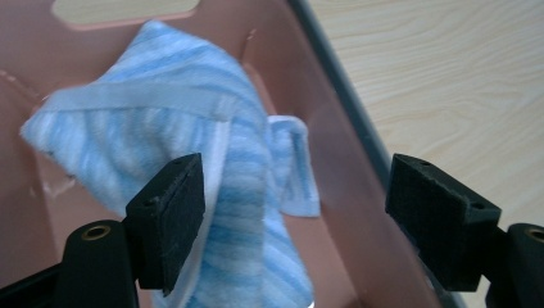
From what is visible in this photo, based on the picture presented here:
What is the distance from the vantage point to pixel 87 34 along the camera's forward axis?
0.168 m

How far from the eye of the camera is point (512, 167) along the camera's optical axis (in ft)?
0.970

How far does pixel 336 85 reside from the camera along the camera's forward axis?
0.545ft

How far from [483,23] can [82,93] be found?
0.462 metres

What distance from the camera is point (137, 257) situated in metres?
0.067

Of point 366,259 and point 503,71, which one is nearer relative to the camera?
point 366,259

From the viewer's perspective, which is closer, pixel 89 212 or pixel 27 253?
pixel 27 253

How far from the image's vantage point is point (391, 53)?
0.304 metres

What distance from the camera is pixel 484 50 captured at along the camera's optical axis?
0.348 m

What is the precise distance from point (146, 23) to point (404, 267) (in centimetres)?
21.4

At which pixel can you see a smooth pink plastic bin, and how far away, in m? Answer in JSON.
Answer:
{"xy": [334, 128], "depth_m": 0.178}

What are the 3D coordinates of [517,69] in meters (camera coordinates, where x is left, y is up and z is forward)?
(-0.316, 0.107, 0.353)

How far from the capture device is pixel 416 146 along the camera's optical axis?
0.889 ft

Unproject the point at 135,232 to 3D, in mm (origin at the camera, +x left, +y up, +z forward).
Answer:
(32, -19, 66)

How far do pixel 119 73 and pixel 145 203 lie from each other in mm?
131

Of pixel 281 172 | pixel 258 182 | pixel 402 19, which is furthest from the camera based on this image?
pixel 402 19

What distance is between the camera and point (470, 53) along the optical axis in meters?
0.339

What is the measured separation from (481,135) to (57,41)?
38.4cm
